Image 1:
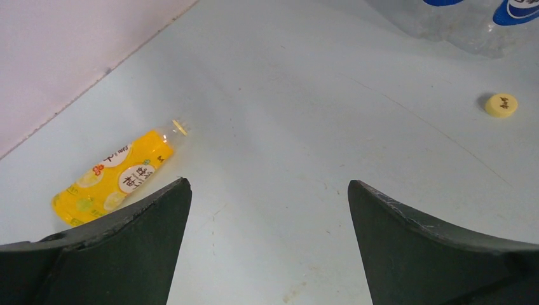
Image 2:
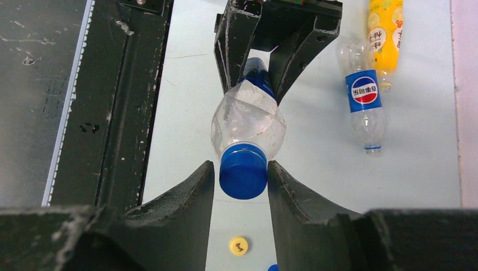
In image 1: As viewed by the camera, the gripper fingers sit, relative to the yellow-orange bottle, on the right.
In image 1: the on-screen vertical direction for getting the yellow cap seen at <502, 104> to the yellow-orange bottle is down
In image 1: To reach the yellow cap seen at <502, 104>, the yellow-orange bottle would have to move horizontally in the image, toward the right.
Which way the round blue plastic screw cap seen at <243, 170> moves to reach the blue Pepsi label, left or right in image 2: right.
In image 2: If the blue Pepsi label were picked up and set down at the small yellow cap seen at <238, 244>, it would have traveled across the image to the left.
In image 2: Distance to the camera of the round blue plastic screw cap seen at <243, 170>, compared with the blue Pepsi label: closer.
